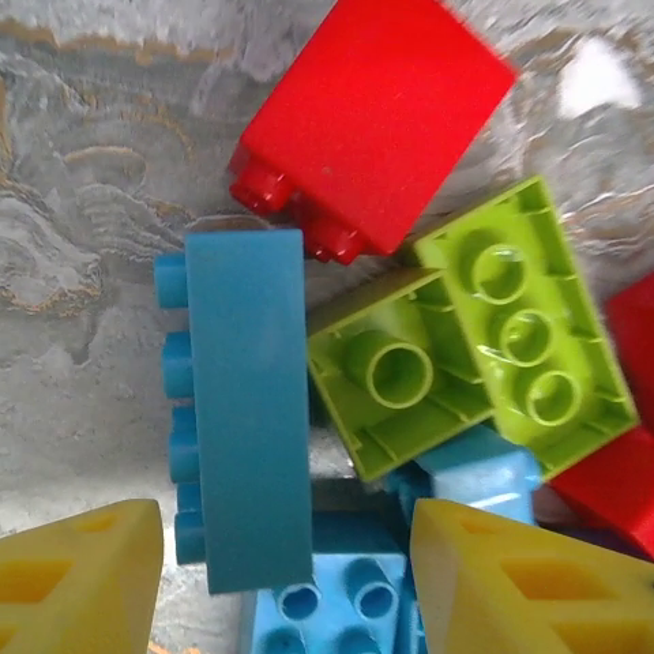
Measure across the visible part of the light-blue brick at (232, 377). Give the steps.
Physical size ≈ 6.2 cm
Endpoints: (227, 231), (240, 588)
Size in pixels = √((240 − 227)² + (588 − 231)²) = 357 px
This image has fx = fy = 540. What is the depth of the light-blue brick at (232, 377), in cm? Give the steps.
Distance from the camera = focal length × physical size / size in pixels = 540 × 6.2 / 357 = 9.4 cm
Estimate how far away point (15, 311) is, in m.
0.111
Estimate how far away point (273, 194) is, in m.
0.090
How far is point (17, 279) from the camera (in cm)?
11.0
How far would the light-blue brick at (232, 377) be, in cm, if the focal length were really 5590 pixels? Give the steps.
Distance from the camera = focal length × physical size / size in pixels = 5590 × 6.2 / 357 = 97.1 cm
